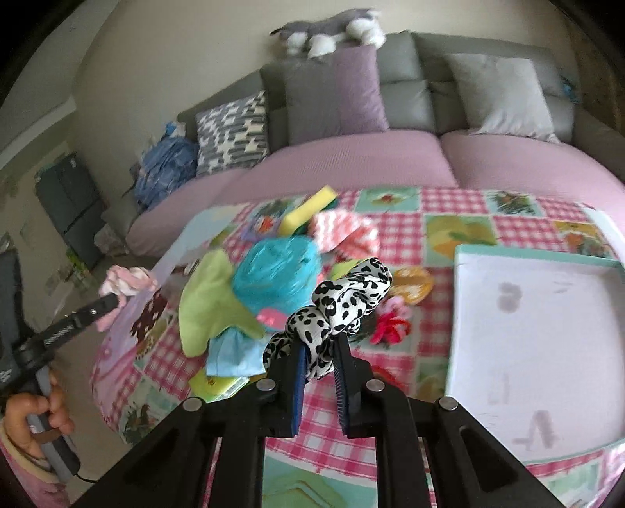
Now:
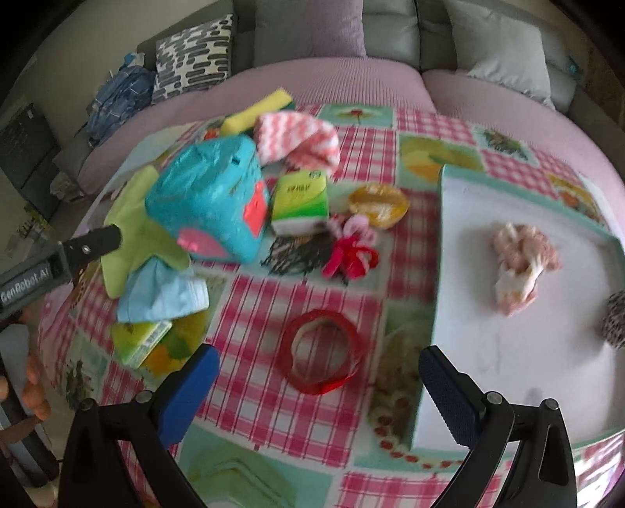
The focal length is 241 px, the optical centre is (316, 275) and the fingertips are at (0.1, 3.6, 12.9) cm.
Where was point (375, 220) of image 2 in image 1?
[408, 298]
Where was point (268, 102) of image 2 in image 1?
[317, 199]
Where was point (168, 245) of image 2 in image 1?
[245, 319]
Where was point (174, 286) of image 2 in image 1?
[255, 350]
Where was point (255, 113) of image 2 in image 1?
[308, 211]
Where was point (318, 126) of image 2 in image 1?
[360, 222]
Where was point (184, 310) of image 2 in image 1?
[262, 369]
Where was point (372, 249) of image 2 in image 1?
[406, 321]
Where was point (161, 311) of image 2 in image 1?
[245, 369]
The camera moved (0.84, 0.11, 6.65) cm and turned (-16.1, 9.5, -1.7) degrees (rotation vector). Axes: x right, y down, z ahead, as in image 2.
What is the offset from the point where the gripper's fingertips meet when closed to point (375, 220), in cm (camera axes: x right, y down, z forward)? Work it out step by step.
In image 1: (408, 298)
Lens distortion: too large to triangulate
Estimated depth ≈ 18.2 cm
Right of the camera ≈ 4.6 cm
Down from the camera ≈ -4.3 cm
From the fingertips = (right, down, depth) - fingertips = (4.6, -4.3, 18.2) - (0.1, 3.6, 12.9) = (4.5, -7.9, 5.3) cm
Is that point where the fingertips would close? no
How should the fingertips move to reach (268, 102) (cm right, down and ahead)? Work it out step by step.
In image 1: (317, 199)
Lens distortion: too large to triangulate
Estimated depth ≈ 21.8 cm
Right of the camera ≈ -5.5 cm
Down from the camera ≈ -19.8 cm
From the fingertips = (right, down, depth) - fingertips = (-5.5, -19.8, 21.8) - (0.1, 3.6, 12.9) = (-5.6, -23.4, 8.9) cm
Is that point where the fingertips would close? no
